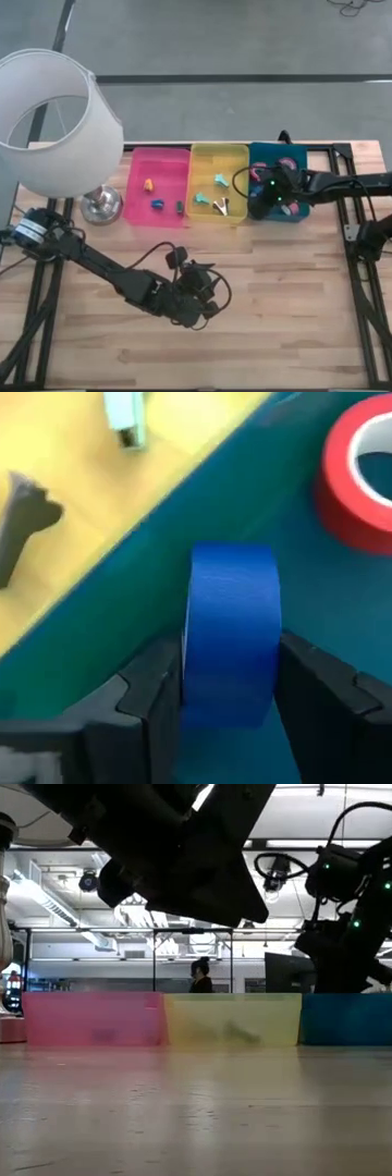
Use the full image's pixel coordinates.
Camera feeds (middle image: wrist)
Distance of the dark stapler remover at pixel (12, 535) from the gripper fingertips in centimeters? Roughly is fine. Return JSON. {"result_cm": 11}
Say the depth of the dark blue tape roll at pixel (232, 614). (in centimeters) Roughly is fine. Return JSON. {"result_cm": 10}
